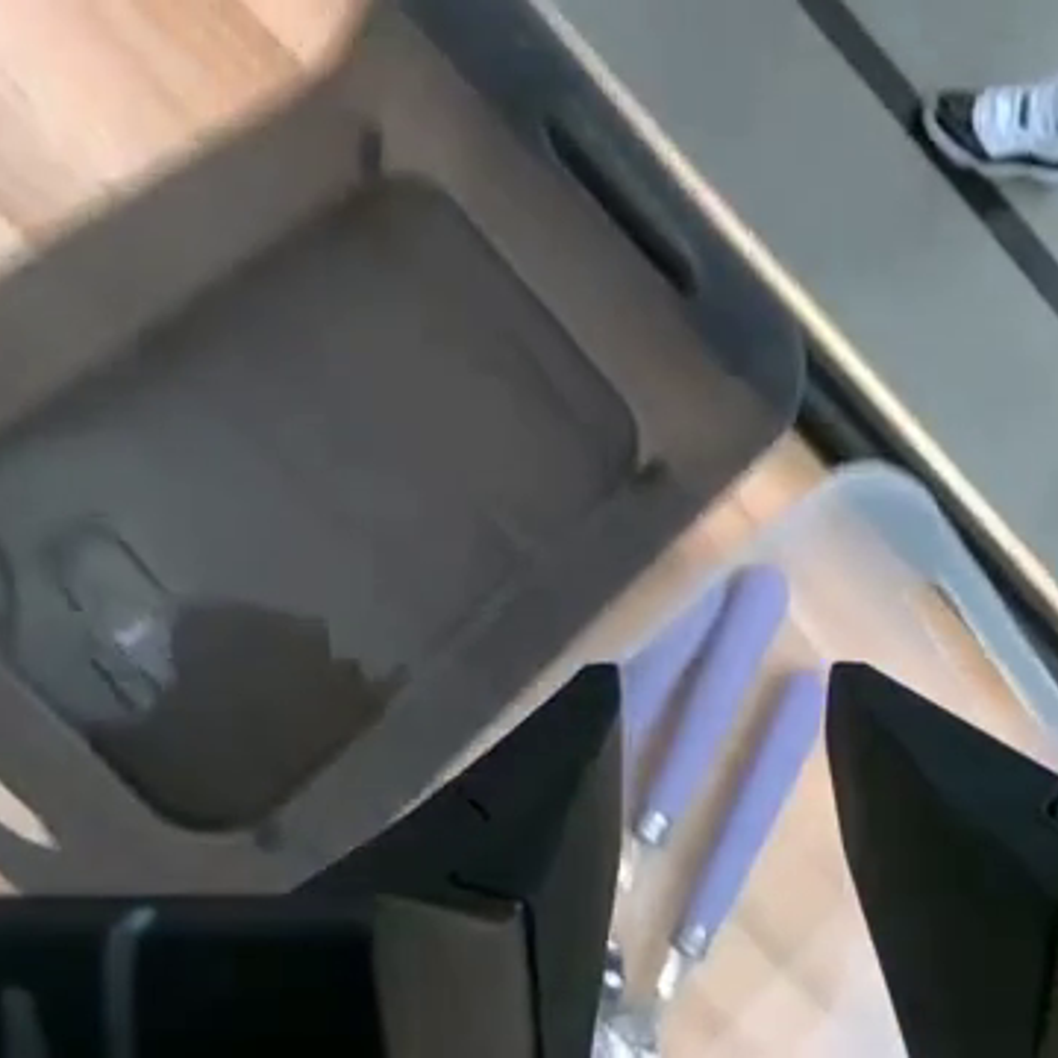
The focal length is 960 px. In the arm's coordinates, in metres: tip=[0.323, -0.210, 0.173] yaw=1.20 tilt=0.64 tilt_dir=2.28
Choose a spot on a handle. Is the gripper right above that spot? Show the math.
Handle: pixel (789, 739)
Going straight down, the gripper lands at: (480, 711)
Error right in the image ≈ 0.099 m
Error up in the image ≈ -0.008 m
Image right, in the arm's axes = (cos(yaw), sin(yaw)) = (cos(1.20), sin(1.20)) = (0.362, 0.932)
Image up, in the arm's axes = (-sin(yaw), cos(yaw)) = (-0.932, 0.362)
Move = error right * image right + error up * image up = 0.099 * (0.362, 0.932) + (-0.008) * (-0.932, 0.362) = (0.043, 0.089) m
Target = tip + move = (0.323, -0.210) + (0.043, 0.089) = (0.366, -0.121) m
Length of the move = sqrt(0.043^2 + 0.089^2) = 0.099 m
Lined up (within 0.02 m)? 0.099 >= 0.02, so no
